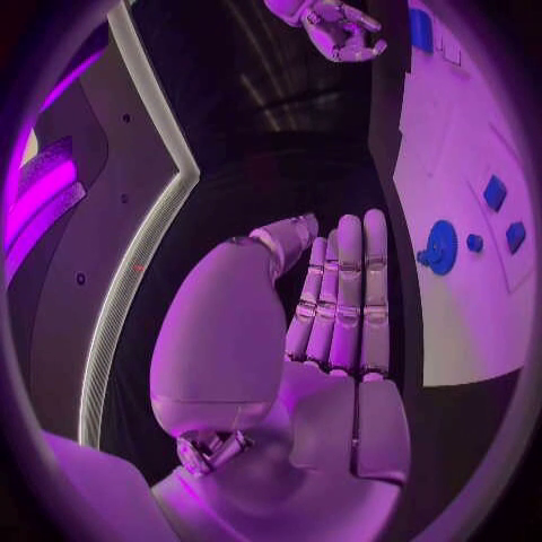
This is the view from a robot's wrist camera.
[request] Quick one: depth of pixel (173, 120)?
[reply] 105cm.
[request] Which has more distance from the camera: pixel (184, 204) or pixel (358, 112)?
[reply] Pixel (184, 204).
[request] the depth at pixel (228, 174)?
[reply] 114cm.
